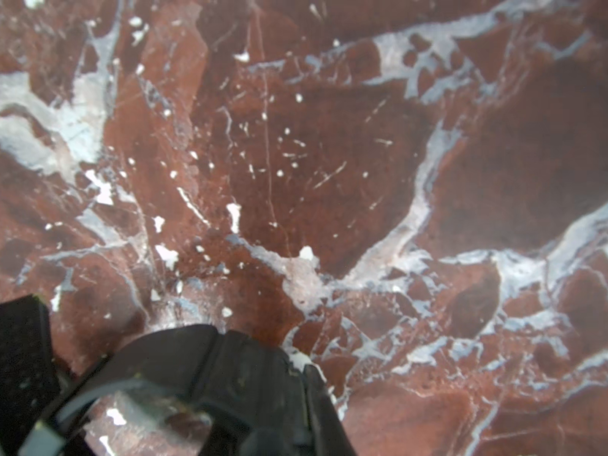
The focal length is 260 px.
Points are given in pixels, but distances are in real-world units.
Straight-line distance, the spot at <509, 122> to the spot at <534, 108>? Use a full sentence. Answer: As the crow flies, the spot at <509, 122> to the spot at <534, 108> is 9mm.
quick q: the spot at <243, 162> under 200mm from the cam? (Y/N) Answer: Y
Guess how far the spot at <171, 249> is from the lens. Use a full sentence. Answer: The estimated depth of the spot at <171, 249> from the camera is 90mm.
